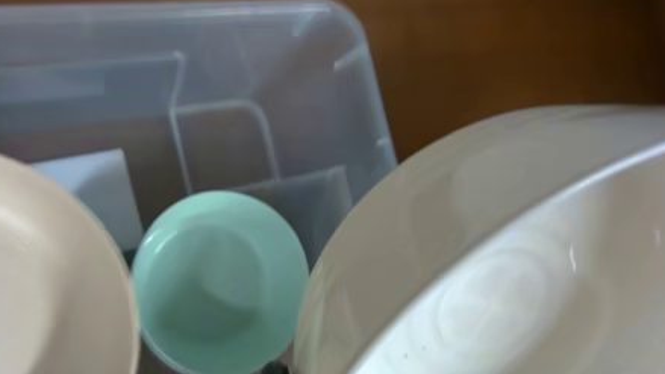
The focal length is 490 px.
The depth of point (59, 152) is 32.3 cm.
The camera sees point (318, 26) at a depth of 29.1 cm.
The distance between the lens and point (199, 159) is 36.8 cm.
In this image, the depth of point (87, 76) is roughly 27.4 cm.
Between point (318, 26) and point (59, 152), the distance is 19.2 cm.
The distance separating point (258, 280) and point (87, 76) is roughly 17.3 cm.
